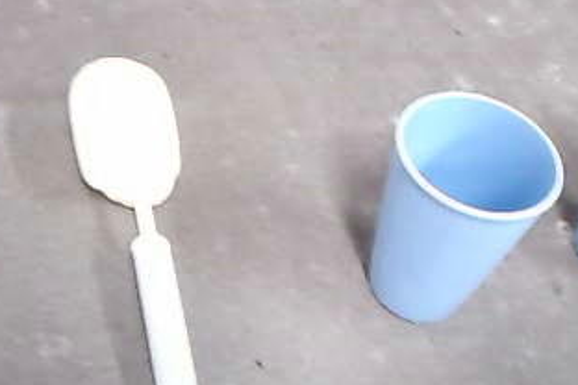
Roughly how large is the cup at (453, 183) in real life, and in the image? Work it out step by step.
Physical span: about 11.7 cm
Edges: (368, 278), (517, 113)
Span in the image = sqrt((517 - 368)^2 + (278 - 113)^2) = 222 px
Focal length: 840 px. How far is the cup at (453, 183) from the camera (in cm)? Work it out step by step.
Distance from the camera = focal length * physical span / span in the image = 840 * 11.7 / 222 = 44.3 cm
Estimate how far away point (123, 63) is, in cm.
46.0
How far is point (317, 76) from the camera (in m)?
0.568
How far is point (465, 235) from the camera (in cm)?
38.9
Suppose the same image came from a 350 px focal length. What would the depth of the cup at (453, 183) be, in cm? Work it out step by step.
Distance from the camera = focal length * physical span / span in the image = 350 * 11.7 / 222 = 18.4 cm
